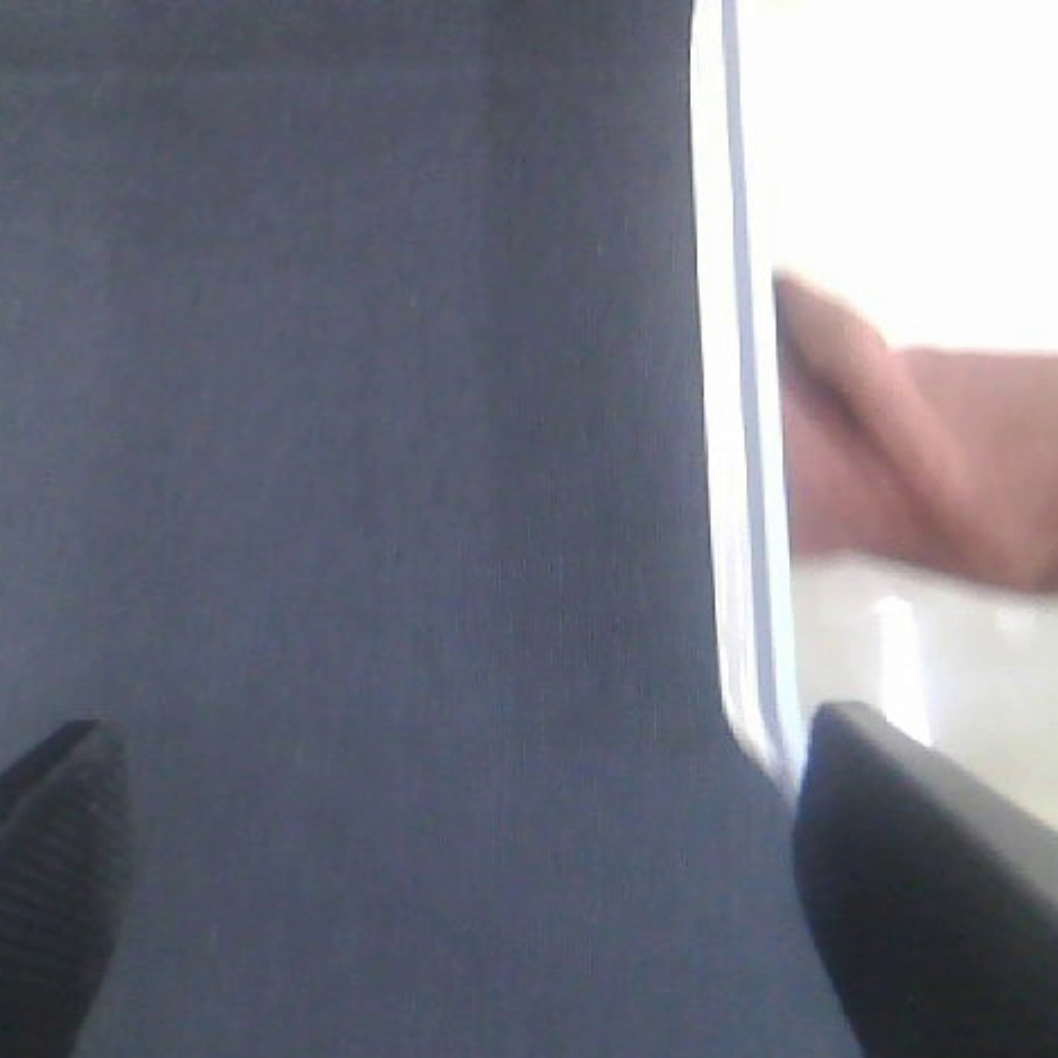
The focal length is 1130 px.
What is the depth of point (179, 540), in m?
0.462
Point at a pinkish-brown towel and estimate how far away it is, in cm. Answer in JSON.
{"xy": [962, 463], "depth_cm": 42.6}
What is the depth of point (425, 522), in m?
0.451
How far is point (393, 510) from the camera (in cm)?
45.3
